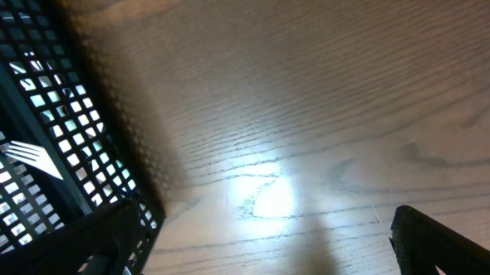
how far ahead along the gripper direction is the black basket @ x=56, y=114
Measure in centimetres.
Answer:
11.1 centimetres
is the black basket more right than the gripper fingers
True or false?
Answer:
false
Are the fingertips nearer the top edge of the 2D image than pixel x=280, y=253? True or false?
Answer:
true
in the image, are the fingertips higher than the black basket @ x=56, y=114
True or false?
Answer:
false
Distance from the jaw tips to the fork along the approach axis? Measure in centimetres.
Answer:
15.4 centimetres
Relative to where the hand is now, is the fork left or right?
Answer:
left
